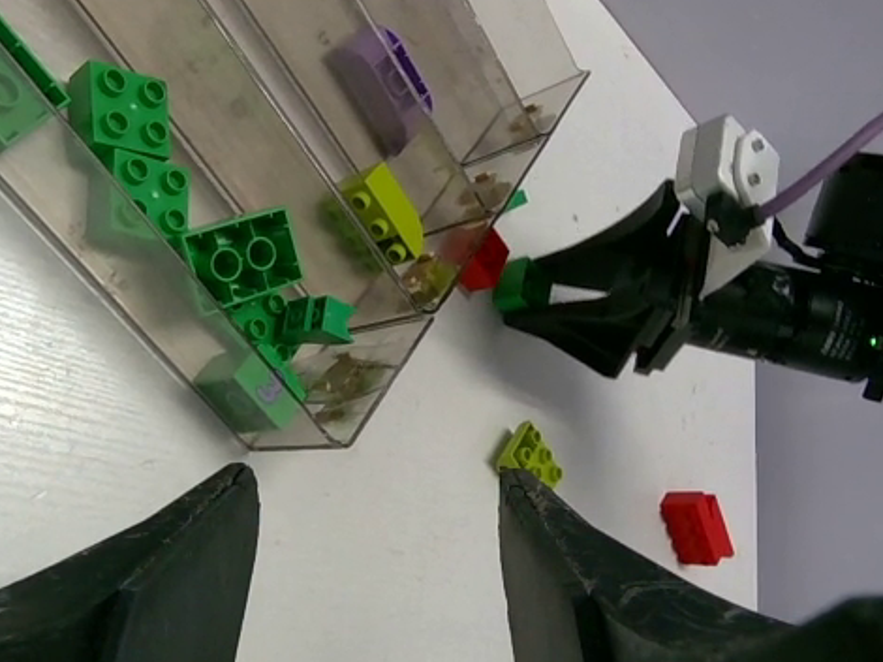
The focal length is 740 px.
After exchanging the two side halves of this picture, would the left half contain the green lego located at x=119, y=106? Answer: No
In normalised coordinates running from -1 at the right edge to +1 at the left edge, is the green lego located at x=119, y=106's horizontal coordinate negative or positive? Answer: Positive
